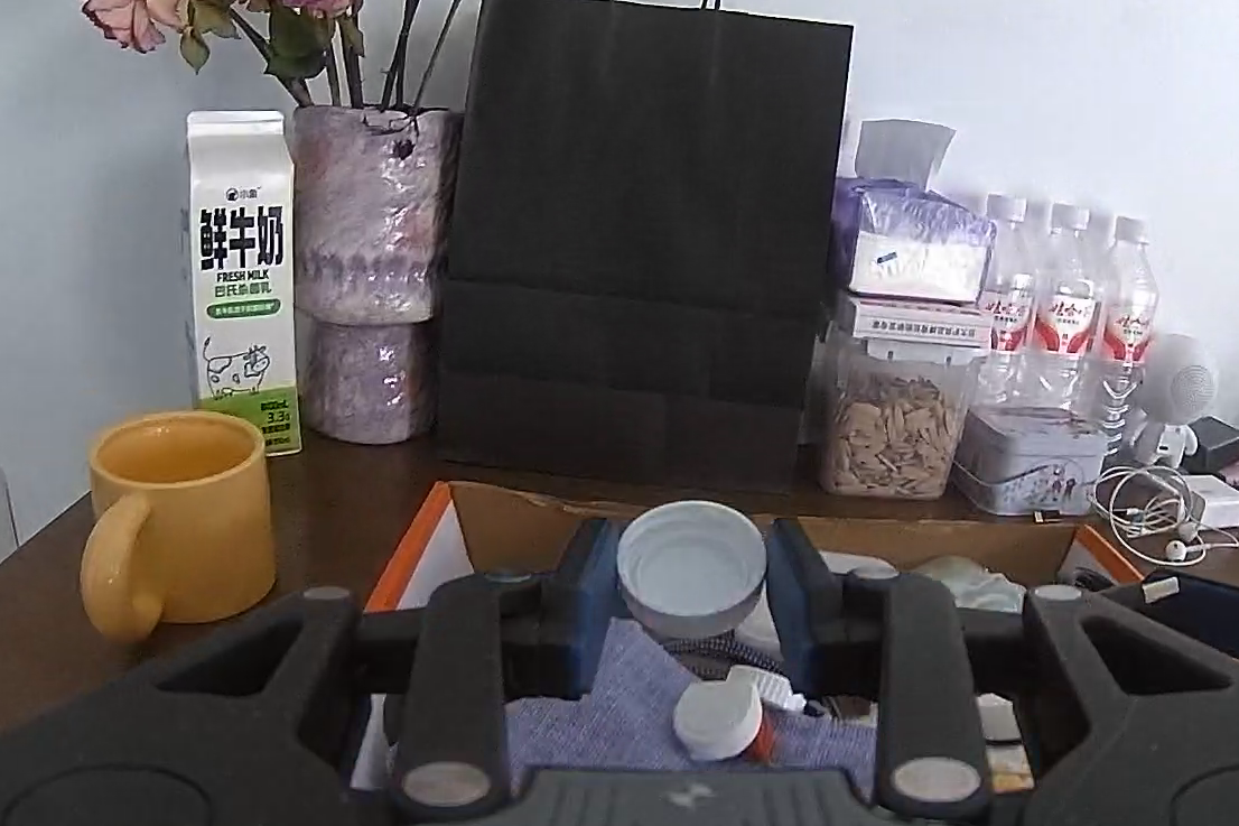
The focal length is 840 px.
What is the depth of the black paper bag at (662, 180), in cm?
56.3
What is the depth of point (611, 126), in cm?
54.5
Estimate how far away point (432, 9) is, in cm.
59.7
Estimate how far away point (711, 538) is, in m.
0.142
